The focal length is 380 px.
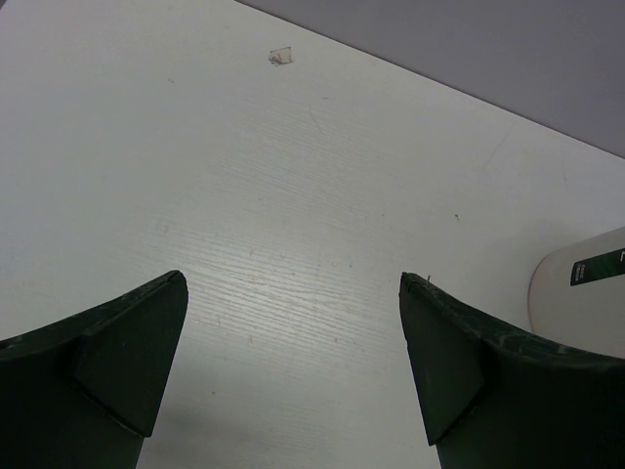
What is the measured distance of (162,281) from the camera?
13.0cm

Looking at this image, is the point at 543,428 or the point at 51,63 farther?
the point at 51,63

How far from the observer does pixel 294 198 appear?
38.8 cm

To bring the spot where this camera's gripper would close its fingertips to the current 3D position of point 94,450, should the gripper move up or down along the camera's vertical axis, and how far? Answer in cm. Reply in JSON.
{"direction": "down", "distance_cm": 3.2}

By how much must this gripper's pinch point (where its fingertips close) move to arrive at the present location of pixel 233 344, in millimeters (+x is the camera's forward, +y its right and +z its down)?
(188, -57, 77)

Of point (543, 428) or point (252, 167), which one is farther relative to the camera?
point (252, 167)

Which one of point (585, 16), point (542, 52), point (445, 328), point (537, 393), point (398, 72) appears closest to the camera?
point (537, 393)

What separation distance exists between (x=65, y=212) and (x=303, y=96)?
0.264 metres

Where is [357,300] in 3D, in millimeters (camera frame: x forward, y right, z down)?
(375, 52, 61)

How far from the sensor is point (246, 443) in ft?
1.045

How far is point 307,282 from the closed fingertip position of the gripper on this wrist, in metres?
0.220

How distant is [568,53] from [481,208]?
0.594 feet

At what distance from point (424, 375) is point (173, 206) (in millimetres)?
297

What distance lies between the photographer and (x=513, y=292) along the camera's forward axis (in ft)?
1.372

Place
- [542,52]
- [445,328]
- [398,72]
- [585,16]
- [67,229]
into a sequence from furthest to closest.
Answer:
[398,72] → [542,52] → [585,16] → [67,229] → [445,328]

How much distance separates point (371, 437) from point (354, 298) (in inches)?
4.92

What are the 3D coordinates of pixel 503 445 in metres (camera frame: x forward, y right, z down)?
(0.074, 0.039, 0.040)

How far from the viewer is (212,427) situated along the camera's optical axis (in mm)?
316

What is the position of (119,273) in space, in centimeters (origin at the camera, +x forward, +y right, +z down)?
(33.2, -16.1, 3.0)

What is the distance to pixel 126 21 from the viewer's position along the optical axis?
39.9 cm

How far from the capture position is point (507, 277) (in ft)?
1.384

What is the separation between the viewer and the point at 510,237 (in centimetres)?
43.7

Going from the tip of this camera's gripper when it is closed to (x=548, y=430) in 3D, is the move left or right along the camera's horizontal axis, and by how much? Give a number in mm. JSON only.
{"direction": "right", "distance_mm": 44}

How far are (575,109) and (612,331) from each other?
280 mm

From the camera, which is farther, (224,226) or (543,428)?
(224,226)

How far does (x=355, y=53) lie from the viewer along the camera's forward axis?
1.498 ft

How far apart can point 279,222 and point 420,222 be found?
154 millimetres
